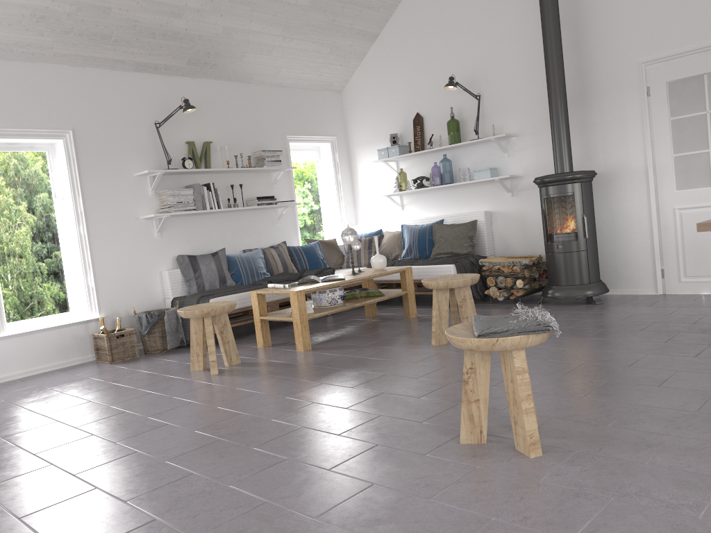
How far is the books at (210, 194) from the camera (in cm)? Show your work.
Edge pixels: (207, 183), (212, 209)
Actual size ≈ 27.5 cm
Size in pixels = √((212 - 207)² + (209 - 183)²) = 26 px
Focal length ≈ 620 px
Depth = focal length · actual size / size in pixels = 620 · 27.5 / 26 = 655.8 cm
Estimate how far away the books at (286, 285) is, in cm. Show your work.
Edge pixels: (267, 286), (300, 284)
Actual size ≈ 28.7 cm
Size in pixels = √((300 - 267)² + (286 - 284)²) = 33 px
Depth = focal length · actual size / size in pixels = 620 · 28.7 / 33 = 539.2 cm
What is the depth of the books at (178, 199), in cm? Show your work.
Edge pixels: (159, 200), (193, 199)
Actual size ≈ 34.2 cm
Size in pixels = √((193 - 159)² + (200 - 199)²) = 34 px
Depth = focal length · actual size / size in pixels = 620 · 34.2 / 34 = 623.6 cm
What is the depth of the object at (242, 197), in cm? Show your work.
Edge pixels: (240, 183), (242, 207)
Actual size ≈ 25.5 cm
Size in pixels = √((242 - 240)² + (207 - 183)²) = 24 px
Depth = focal length · actual size / size in pixels = 620 · 25.5 / 24 = 658.8 cm
